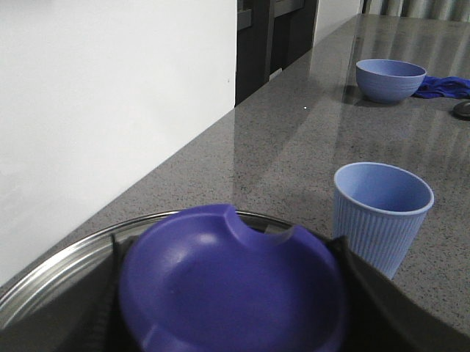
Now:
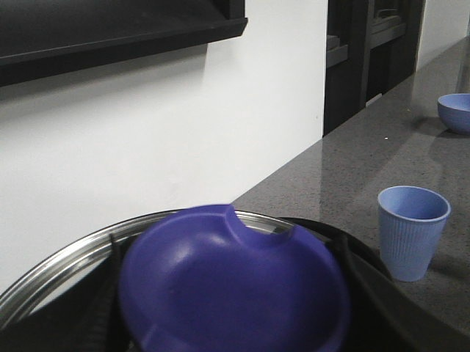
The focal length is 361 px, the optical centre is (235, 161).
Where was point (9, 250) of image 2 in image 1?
out of view
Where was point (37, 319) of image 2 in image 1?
on the gripper
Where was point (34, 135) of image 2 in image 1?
out of view
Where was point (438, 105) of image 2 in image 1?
[357, 70]
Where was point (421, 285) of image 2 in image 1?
hidden
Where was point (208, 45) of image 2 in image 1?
out of view
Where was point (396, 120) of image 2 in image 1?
[312, 88]
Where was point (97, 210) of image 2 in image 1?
out of view
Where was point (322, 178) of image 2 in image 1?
[241, 156]
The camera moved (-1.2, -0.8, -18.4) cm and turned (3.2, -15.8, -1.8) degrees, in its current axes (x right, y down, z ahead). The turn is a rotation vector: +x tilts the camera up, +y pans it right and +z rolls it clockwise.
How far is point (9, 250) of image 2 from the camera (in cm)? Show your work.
Same point in image 1: out of view, so can't triangulate
Estimated depth ~ 38.8 cm
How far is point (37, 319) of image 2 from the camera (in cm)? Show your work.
Same point in image 1: it moves with the camera, so can't triangulate
Estimated depth ~ 6.5 cm
